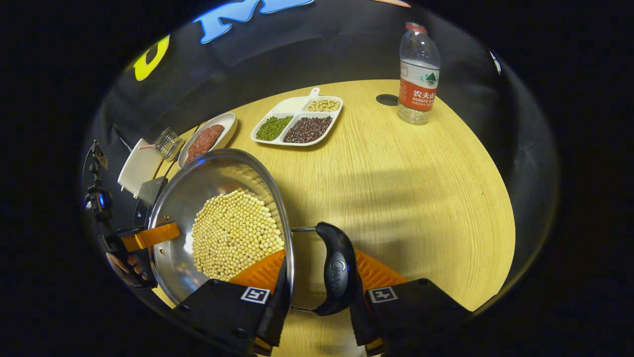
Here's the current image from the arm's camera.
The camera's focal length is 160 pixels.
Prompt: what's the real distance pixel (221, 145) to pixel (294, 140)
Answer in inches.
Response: 7.1

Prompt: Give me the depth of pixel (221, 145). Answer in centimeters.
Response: 28.9

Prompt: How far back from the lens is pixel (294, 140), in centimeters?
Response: 23.9

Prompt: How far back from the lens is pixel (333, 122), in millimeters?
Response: 236

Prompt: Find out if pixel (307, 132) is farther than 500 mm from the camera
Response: nope

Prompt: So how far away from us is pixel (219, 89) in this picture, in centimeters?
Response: 37.3

